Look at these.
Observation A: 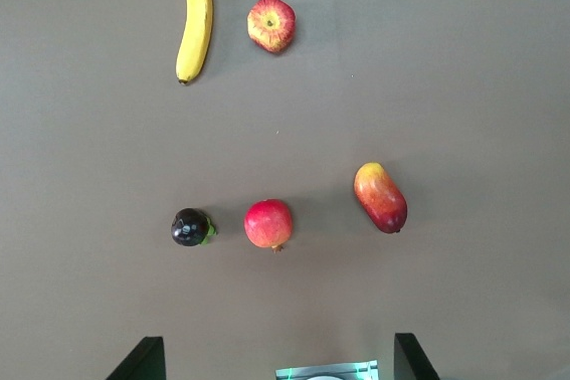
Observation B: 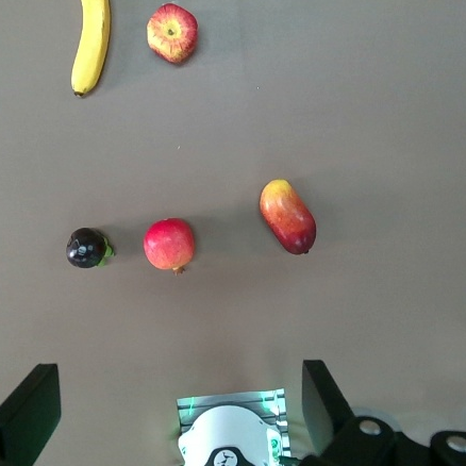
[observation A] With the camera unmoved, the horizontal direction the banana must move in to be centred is right.
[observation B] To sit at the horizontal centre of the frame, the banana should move right.
